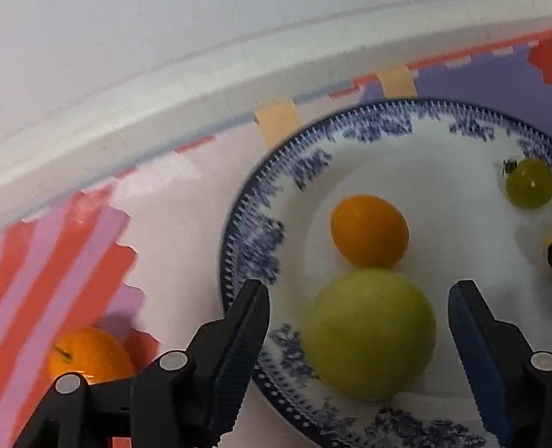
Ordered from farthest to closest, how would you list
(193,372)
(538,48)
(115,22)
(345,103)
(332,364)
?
(538,48)
(345,103)
(115,22)
(332,364)
(193,372)

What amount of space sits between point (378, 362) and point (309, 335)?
0.087 ft

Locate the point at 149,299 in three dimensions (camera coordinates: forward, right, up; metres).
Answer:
(0.187, -0.066, -0.039)

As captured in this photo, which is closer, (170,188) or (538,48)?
(170,188)

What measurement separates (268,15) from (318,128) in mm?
76

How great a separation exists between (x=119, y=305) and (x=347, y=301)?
0.408 ft

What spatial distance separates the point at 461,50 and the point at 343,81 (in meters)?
0.105

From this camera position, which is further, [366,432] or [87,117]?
[87,117]

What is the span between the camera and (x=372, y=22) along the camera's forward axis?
0.227m

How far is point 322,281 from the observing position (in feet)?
0.572

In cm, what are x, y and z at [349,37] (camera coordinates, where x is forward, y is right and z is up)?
(22.6, 4.4, 12.2)

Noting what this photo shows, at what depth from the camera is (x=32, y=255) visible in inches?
8.37

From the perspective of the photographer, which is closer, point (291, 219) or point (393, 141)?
point (291, 219)

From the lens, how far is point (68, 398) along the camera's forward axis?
0.070m

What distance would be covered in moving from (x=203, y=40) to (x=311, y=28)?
0.229 ft

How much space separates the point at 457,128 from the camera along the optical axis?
212mm

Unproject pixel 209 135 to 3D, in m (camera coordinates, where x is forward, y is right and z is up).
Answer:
(0.234, -0.043, 0.054)

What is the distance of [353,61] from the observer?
231mm

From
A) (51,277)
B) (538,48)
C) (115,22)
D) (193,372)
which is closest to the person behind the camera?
(193,372)

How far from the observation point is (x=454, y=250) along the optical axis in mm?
173

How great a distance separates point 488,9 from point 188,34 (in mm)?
233

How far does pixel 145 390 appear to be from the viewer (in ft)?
0.241

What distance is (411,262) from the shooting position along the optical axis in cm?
17.4
